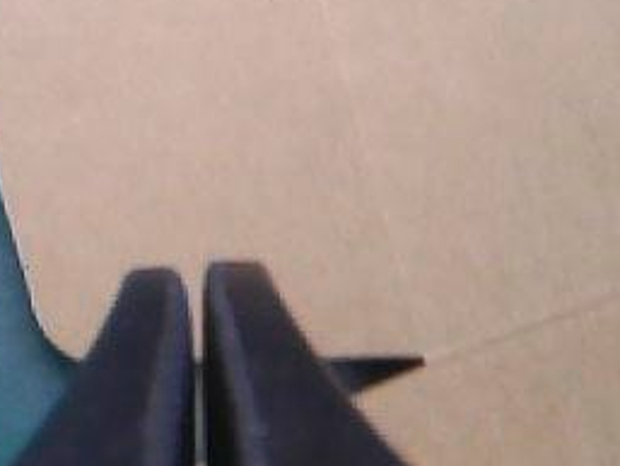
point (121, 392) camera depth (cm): 9.3
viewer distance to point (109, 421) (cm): 8.9
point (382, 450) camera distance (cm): 8.8
